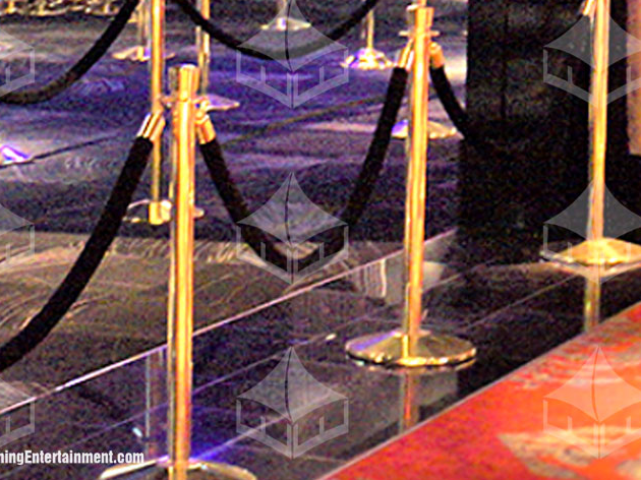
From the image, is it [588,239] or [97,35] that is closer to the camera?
[588,239]

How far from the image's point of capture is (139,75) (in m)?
19.6

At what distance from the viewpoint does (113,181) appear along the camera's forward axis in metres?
13.5

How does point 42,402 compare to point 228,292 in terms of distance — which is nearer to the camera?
point 42,402

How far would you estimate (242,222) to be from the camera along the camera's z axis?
753cm

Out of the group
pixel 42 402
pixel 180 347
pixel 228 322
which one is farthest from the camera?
pixel 228 322

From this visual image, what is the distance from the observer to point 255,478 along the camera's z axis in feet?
24.2

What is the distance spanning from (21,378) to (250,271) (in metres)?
2.45

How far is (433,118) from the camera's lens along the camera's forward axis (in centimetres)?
1706

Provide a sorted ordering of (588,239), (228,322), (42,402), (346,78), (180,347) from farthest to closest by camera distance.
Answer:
(346,78) > (588,239) > (228,322) > (42,402) > (180,347)

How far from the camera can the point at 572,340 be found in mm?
9656

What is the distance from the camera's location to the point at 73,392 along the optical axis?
8532 mm

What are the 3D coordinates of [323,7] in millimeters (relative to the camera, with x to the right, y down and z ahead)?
(21, -1953, 27091)

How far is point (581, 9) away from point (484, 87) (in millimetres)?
1203

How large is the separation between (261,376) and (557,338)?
45.9 inches

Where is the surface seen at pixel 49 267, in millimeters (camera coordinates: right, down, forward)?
(-905, 93, 10757)

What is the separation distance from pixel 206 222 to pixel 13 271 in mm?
1755

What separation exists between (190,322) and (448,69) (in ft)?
43.7

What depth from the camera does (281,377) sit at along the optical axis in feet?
29.4

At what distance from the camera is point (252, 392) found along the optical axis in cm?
870

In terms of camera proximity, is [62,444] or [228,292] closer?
[62,444]

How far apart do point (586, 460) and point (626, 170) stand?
4.94 m

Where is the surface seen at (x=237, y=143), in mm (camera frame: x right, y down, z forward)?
(-397, -460, 15434)
